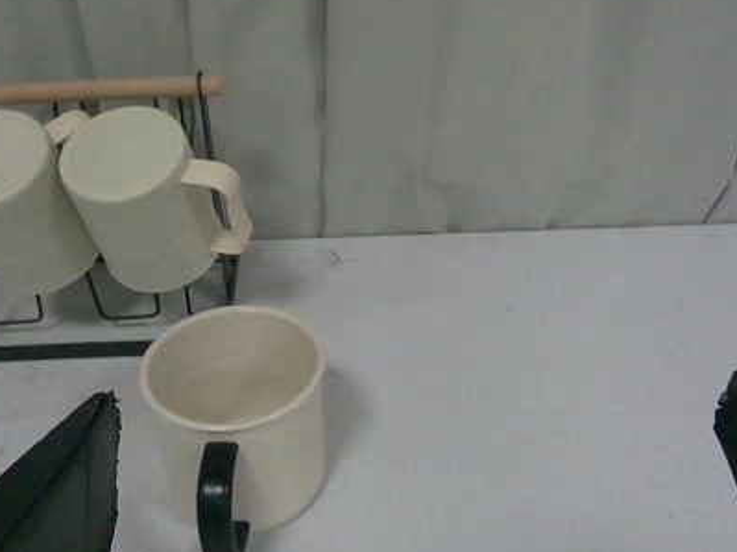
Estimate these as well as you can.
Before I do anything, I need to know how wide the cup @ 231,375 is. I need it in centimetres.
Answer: 8.3 centimeters.
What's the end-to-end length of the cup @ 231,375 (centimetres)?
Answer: 11.9 centimeters.
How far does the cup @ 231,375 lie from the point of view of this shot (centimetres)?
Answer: 44.7 centimeters.
